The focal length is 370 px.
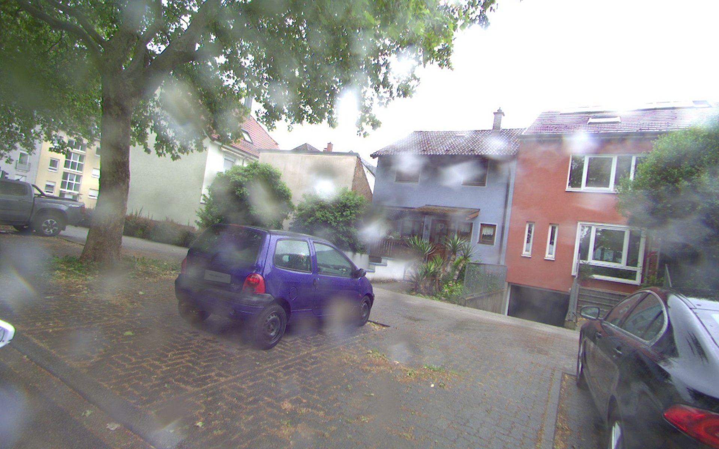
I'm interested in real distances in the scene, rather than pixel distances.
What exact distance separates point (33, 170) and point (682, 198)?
5652 cm

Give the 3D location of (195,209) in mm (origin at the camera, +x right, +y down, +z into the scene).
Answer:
(-11690, -1710, 26029)

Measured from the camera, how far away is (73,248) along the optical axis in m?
11.6

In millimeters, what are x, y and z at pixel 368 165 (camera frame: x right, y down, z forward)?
(1117, -10189, 56276)

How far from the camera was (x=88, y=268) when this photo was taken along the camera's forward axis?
7.38 metres

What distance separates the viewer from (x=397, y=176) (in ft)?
62.9

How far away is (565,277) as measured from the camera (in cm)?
1477

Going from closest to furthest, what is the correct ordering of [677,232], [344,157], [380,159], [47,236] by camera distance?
[677,232], [47,236], [380,159], [344,157]

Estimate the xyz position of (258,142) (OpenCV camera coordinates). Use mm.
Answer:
(-8967, -7808, 32477)

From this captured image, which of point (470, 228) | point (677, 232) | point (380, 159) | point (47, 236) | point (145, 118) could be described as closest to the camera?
point (677, 232)

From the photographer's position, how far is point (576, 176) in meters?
17.8

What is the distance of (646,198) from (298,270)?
30.5 ft

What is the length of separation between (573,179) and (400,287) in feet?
36.2

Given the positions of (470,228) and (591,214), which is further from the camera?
(470,228)

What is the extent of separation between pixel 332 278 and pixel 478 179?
1602 cm

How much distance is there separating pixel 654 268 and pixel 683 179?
6.29 metres

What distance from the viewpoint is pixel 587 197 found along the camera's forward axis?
48.1ft

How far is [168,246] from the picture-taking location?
15912mm

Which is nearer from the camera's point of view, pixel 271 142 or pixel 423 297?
pixel 423 297

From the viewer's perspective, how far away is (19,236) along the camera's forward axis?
42.4 ft

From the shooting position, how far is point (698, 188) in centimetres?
814

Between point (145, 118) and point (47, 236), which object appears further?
point (47, 236)

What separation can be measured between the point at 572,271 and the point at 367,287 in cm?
1157
